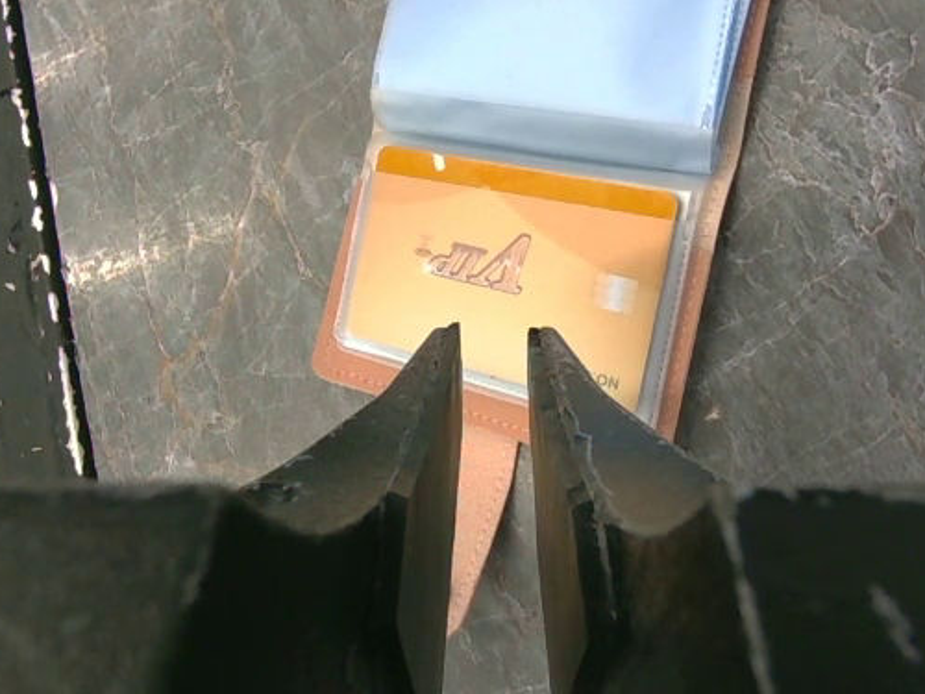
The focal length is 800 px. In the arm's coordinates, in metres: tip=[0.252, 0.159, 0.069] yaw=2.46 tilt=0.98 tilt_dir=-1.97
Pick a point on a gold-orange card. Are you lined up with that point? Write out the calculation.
Gold-orange card: at (502, 248)
Going straight down, the gripper lands at: (589, 325)
Gap right in the image ~ -0.020 m
Gap up in the image ~ 0.020 m
Image right, in the arm's axes = (cos(yaw), sin(yaw)) = (cos(2.46), sin(2.46)) = (-0.777, 0.630)
Image up, in the arm's axes = (-sin(yaw), cos(yaw)) = (-0.630, -0.777)
Move = gap right * image right + gap up * image up = -0.020 * (-0.777, 0.630) + 0.020 * (-0.630, -0.777) = (0.003, -0.028) m
Target = tip + move = (0.252, 0.159) + (0.003, -0.028) = (0.255, 0.131) m
Length of the move = sqrt(0.003**2 + (-0.028)**2) = 0.028 m
Lined up (within 0.02 m)? 0.028 >= 0.02, so no
